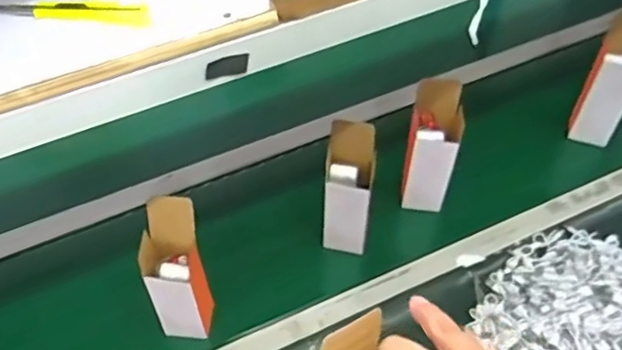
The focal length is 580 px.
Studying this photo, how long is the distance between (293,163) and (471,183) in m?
0.343

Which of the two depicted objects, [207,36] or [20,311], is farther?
[20,311]

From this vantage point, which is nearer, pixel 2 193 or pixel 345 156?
pixel 345 156

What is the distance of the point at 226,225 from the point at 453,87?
1.722ft

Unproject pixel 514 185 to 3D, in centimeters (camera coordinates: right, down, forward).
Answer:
(38.6, 1.8, 115.2)

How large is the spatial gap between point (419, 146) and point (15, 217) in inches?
32.11

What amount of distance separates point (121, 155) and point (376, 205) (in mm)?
577

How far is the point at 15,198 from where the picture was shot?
3.735ft

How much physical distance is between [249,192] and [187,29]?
69.2 cm

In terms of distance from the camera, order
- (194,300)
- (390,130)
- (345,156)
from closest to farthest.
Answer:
1. (194,300)
2. (345,156)
3. (390,130)

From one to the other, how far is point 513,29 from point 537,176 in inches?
28.47

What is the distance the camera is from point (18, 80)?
419 millimetres

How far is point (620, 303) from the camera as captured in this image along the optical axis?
837 millimetres

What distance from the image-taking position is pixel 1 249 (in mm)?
1110

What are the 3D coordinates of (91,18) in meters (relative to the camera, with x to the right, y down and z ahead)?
(-0.181, -0.129, 0.457)

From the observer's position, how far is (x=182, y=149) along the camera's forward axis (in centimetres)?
132.3

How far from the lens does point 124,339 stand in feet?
3.811

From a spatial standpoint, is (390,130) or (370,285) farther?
(390,130)

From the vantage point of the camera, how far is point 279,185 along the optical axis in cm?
113.3

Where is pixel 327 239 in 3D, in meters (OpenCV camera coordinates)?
(0.024, 0.103, 0.946)

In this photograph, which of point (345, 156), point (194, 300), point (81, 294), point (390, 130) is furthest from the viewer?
point (81, 294)

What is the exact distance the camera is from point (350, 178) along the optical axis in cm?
83.8

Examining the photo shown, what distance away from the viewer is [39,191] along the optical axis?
1.166 m
